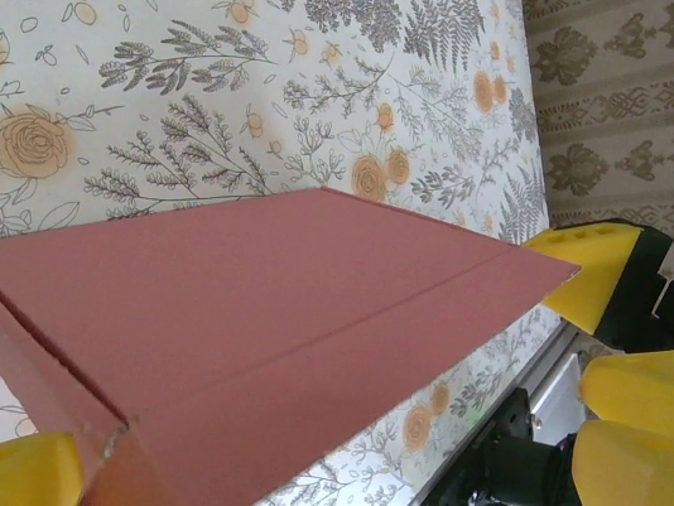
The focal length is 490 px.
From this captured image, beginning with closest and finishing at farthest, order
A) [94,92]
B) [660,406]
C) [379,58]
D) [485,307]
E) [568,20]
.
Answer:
[660,406]
[485,307]
[94,92]
[379,58]
[568,20]

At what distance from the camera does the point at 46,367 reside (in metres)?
0.111

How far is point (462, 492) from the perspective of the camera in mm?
437

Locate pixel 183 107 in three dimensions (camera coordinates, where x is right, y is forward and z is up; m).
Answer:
(-0.078, 0.249, 0.074)

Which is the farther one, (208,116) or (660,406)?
(208,116)

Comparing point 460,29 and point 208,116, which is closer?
point 208,116

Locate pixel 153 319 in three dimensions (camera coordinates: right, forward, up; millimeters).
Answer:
(-50, 132, -18)

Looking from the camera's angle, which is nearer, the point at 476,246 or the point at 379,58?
the point at 476,246

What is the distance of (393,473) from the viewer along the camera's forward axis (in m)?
0.376

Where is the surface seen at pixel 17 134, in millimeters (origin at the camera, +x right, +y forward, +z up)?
(-129, 192, 48)

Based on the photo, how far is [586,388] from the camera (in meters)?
0.154

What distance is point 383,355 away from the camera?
129 mm

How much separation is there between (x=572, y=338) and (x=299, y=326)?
0.665 metres

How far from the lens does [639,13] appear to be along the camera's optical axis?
56.7 cm

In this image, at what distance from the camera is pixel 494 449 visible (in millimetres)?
468

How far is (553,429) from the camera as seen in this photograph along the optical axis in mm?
634

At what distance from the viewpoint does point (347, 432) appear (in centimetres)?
10.1

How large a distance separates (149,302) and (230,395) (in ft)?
0.170

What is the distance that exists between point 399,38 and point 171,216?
0.843ft

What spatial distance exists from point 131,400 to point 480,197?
44.3cm

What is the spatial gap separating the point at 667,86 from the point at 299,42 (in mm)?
473

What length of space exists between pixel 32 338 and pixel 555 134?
67.2 cm

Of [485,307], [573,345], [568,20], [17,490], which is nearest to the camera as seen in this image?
[17,490]
